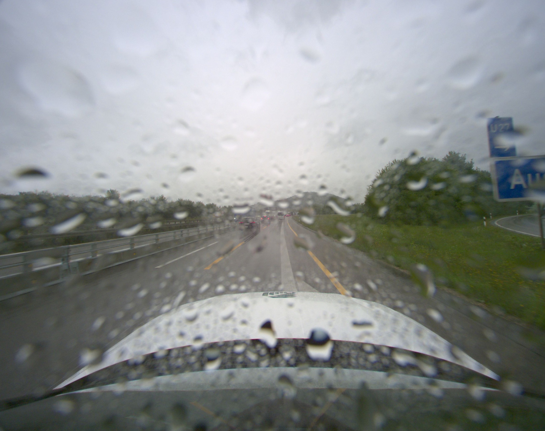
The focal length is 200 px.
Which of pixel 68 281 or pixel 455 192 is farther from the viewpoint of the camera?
pixel 68 281

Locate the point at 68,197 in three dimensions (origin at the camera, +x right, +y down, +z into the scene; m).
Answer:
(-41.21, -3.28, 40.43)

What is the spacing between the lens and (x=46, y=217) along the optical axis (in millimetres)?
33928

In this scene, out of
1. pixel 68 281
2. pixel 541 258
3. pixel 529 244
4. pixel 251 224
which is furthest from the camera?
pixel 251 224

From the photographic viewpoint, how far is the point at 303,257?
7069 mm

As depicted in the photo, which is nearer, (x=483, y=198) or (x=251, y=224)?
(x=483, y=198)

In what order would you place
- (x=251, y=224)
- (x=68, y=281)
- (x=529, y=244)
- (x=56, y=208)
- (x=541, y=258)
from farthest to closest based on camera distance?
(x=56, y=208)
(x=251, y=224)
(x=529, y=244)
(x=541, y=258)
(x=68, y=281)

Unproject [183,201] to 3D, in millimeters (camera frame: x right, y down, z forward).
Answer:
(-35235, -4755, 77320)

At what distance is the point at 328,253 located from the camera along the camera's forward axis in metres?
7.80

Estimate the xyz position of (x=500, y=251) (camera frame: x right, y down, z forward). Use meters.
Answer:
(10.30, 1.67, 9.36)

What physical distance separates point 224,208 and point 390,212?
34.5 m

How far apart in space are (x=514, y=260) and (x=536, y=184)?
5.30m

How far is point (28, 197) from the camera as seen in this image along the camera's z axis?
31933 mm

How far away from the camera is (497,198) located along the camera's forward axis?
14.6 feet

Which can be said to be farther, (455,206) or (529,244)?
(529,244)

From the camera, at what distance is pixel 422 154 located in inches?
204

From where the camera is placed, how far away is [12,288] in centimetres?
403

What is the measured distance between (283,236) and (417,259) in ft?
29.6

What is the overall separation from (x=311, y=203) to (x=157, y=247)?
41555mm

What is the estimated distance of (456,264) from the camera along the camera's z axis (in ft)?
16.4

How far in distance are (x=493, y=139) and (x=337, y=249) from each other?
5.85 meters

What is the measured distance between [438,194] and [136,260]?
9.61 meters

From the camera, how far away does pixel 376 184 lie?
159ft
